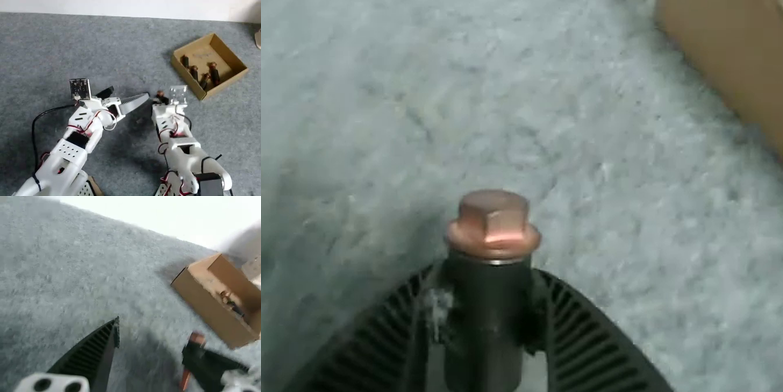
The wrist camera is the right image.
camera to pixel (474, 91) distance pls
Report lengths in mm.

202

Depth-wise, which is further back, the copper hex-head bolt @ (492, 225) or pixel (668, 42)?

pixel (668, 42)

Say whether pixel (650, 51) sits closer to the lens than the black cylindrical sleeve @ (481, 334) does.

No.

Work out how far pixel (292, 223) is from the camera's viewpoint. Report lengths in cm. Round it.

17

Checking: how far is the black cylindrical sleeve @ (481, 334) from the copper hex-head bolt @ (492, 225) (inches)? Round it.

1

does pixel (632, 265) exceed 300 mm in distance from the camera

No.

